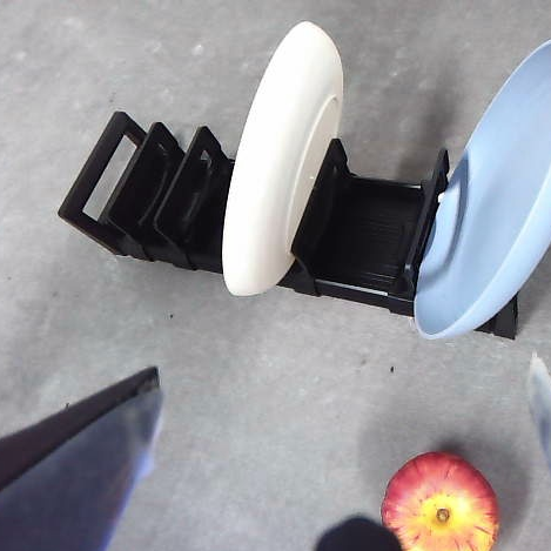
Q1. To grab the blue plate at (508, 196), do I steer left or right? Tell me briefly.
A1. Right!

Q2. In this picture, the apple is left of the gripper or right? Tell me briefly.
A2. Confirmed: right.

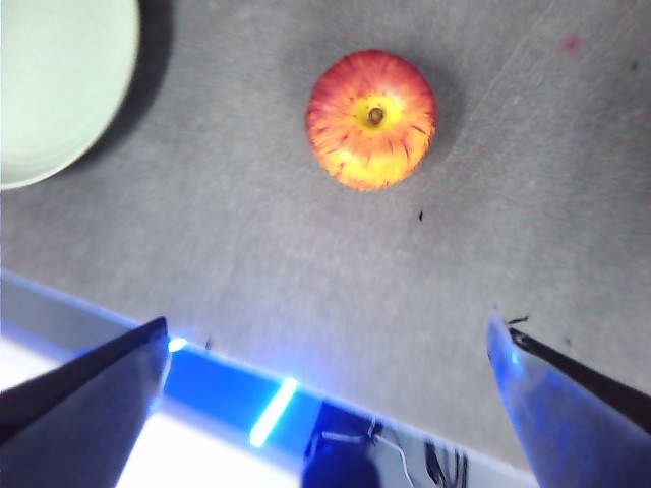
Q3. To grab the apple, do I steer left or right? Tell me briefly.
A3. Right!

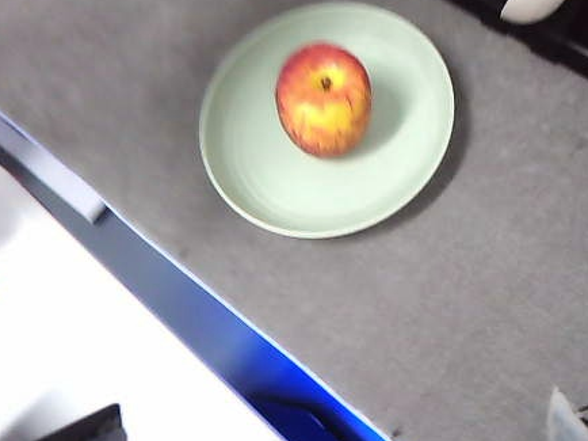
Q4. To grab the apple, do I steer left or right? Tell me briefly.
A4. Left!

